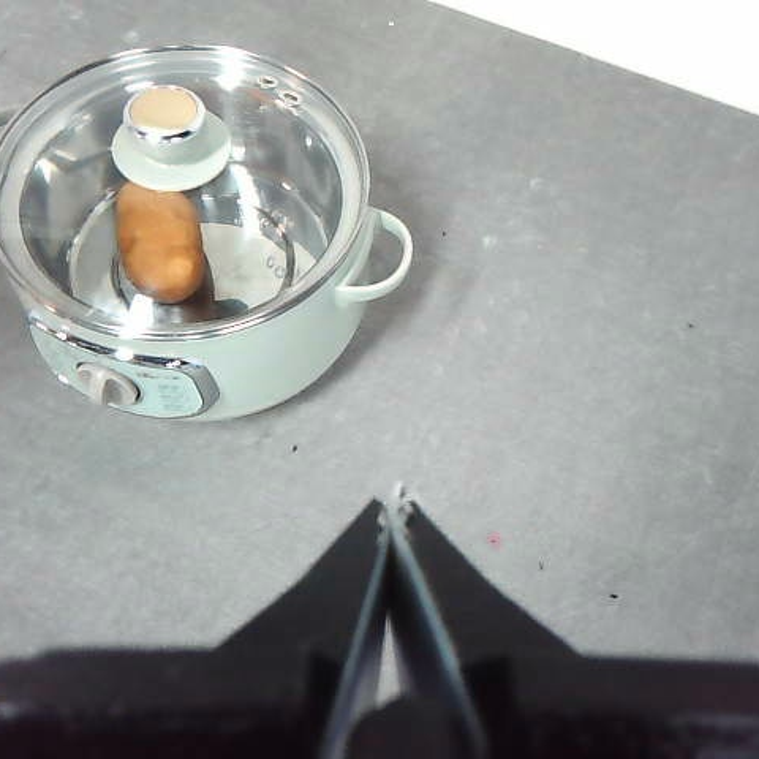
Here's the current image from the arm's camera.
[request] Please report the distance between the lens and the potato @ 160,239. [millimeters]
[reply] 461 mm
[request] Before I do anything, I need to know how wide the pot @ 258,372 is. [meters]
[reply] 0.236 m
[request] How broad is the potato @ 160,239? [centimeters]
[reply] 5.4 cm
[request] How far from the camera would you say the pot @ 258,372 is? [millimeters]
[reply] 460 mm
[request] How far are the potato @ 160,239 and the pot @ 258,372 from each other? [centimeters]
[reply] 10.7 cm
